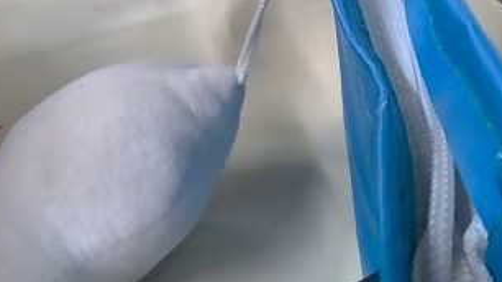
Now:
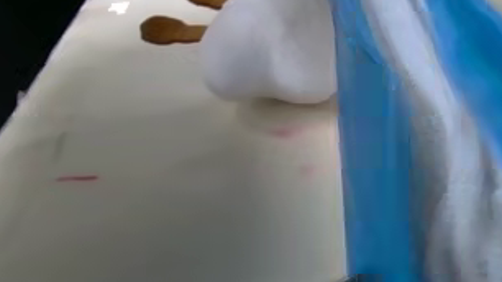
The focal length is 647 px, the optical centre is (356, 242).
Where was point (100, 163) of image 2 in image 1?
[4, 115]
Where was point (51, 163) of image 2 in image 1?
out of view
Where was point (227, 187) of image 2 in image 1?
hidden
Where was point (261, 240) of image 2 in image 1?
hidden
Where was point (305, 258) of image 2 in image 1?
hidden
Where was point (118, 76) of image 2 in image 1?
[17, 38]
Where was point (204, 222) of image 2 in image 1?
hidden
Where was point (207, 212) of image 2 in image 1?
hidden
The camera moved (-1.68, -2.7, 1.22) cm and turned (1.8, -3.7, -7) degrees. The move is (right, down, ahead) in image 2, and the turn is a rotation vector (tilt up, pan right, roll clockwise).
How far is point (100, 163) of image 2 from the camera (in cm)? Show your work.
Match in image 1: (4, 115)
Lens distortion: small
Corrected for the turn = (4, 115) rotated by (-1.8, 3.7, 7) degrees = (74, 102)
Disparity in y = 102 − 163 = -61 px
Pixels from centre = 102 − 242 = -140 px
Depth = (focal length × move down − pixels from centre × move ahead) / disparity = (647 × (-2.7) − (-140) × 1.22) / (-61) = (-1746.9 − (-170.8)) / (-61) = -1576.1 / (-61) = 25.8 cm
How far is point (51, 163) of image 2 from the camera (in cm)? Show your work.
Match in image 1: out of view, so can't triangulate
Estimated depth ≈ 26.2 cm
